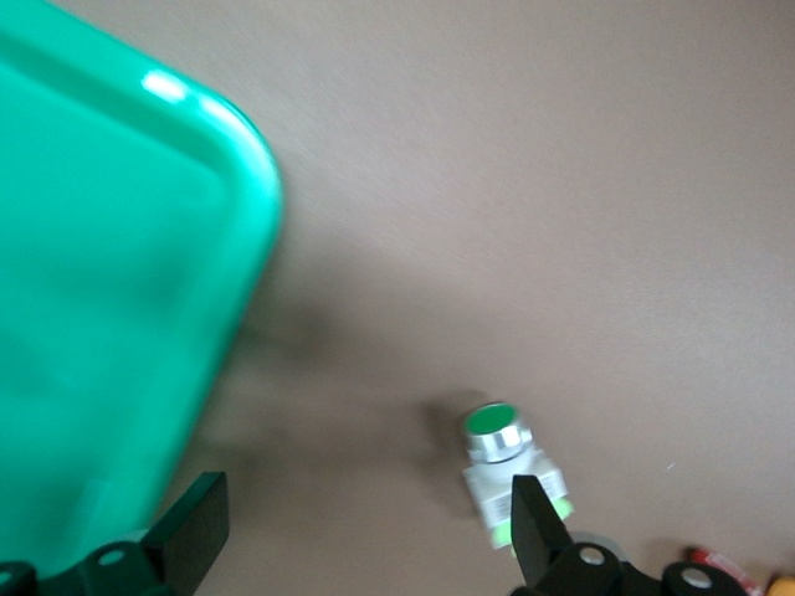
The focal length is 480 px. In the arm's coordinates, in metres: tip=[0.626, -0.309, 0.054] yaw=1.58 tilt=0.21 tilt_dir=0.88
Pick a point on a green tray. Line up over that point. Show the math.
Green tray: at (112, 311)
Going straight down, the gripper lands at: (357, 409)
Error right in the image ≈ -0.099 m
Error up in the image ≈ 0.052 m
Image right, in the arm's axes = (cos(yaw), sin(yaw)) = (cos(1.58), sin(1.58)) = (-0.009, 1.000)
Image up, in the arm's axes = (-sin(yaw), cos(yaw)) = (-1.000, -0.009)
Move = error right · image right + error up · image up = -0.099 · (-0.009, 1.000) + 0.052 · (-1.000, -0.009) = (-0.051, -0.099) m
New position = tip + move = (0.626, -0.309) + (-0.051, -0.099) = (0.575, -0.408) m
Distance to move = √((-0.051)² + (-0.099)²) = 0.111 m
Lined up before moving (within 0.02 m)? 0.111 ≥ 0.02, so no
